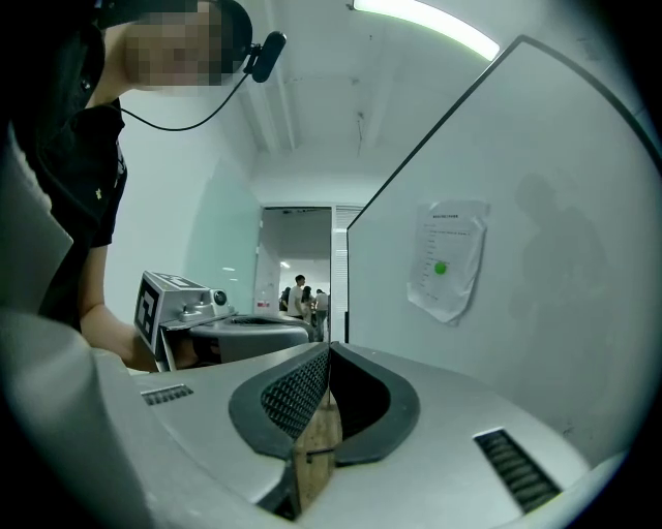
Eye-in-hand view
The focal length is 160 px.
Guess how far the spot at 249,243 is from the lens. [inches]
about 62.5 inches
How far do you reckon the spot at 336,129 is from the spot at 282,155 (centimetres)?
about 86.2 centimetres
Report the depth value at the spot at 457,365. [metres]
about 0.257 metres
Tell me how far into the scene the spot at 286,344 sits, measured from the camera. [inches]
about 3.9 inches
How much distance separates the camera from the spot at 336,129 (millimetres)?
about 1818 millimetres
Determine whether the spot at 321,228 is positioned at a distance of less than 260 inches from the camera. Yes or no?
yes
